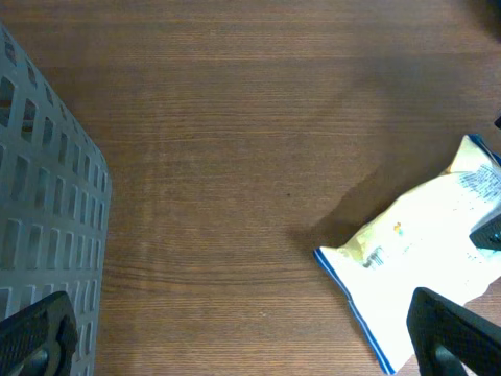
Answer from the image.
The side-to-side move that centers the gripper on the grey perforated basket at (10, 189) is 13 centimeters left.
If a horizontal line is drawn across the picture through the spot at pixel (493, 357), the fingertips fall above it.
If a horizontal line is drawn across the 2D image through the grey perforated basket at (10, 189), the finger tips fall below it.
